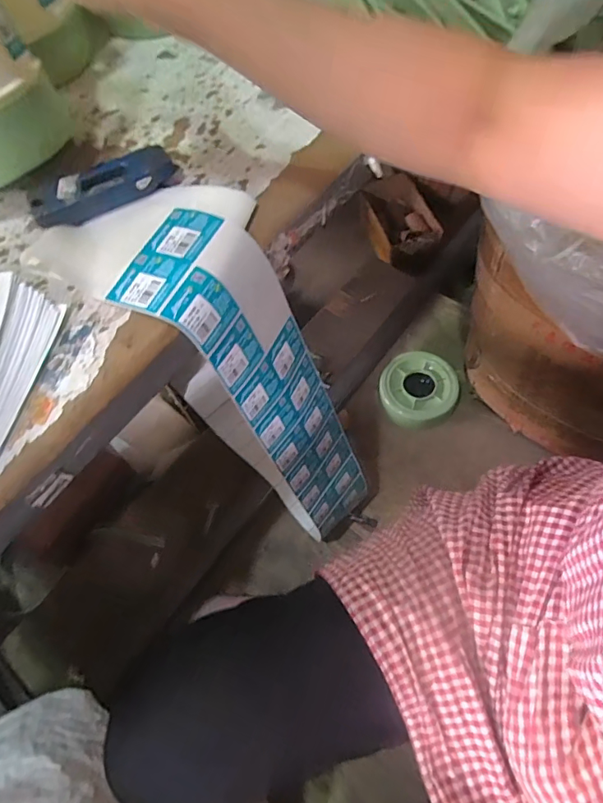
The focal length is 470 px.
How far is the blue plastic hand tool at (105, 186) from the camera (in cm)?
43.9
